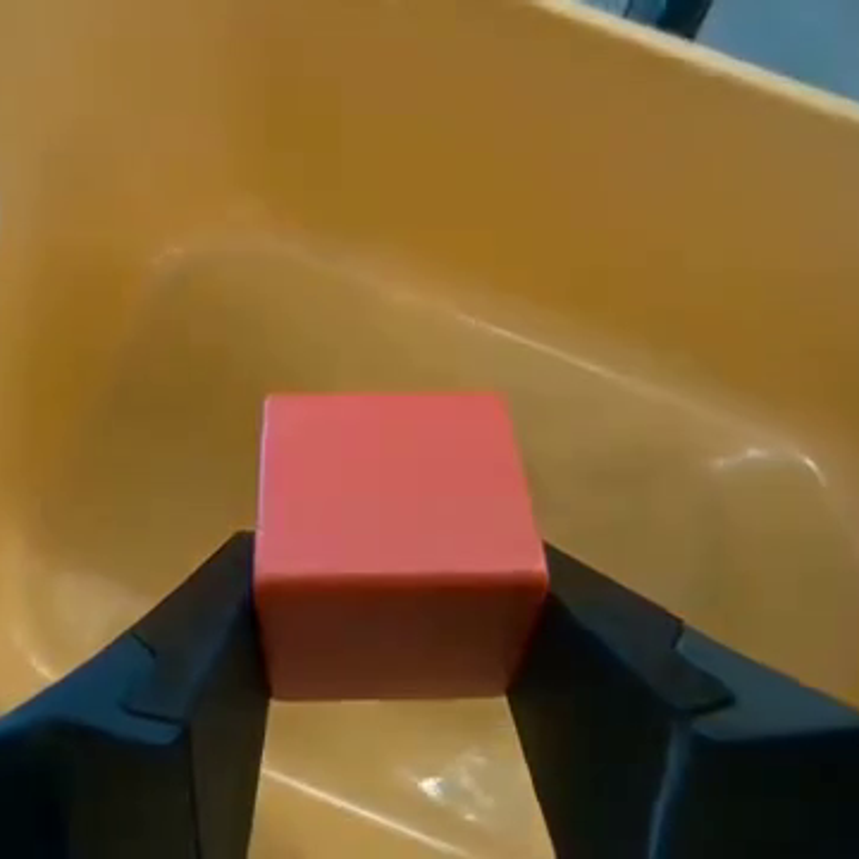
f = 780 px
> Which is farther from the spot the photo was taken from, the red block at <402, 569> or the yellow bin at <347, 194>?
The yellow bin.
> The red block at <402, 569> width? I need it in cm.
About 3.0 cm.
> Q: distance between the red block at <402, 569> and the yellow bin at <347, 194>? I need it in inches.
About 4.2 in.
